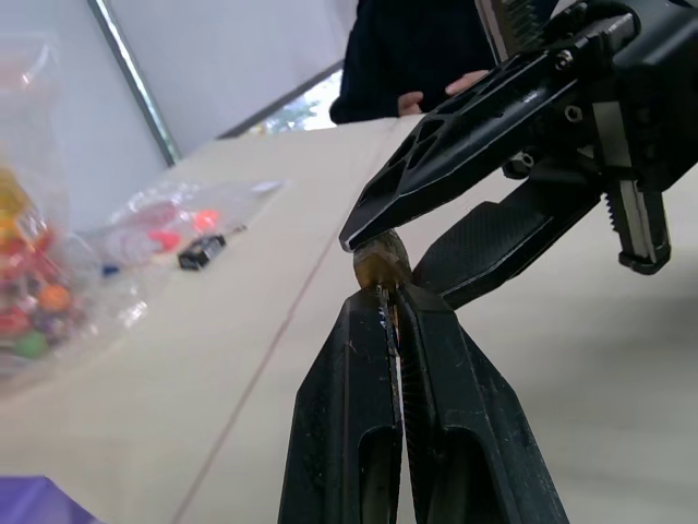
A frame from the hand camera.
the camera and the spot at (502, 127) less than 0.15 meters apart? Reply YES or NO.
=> YES
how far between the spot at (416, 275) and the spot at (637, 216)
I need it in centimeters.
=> 6.7 centimeters
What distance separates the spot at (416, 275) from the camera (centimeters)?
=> 13.2 centimeters
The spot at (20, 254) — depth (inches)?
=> 13.5 inches
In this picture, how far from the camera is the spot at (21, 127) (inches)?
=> 13.7 inches
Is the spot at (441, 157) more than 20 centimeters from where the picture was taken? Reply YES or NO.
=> NO
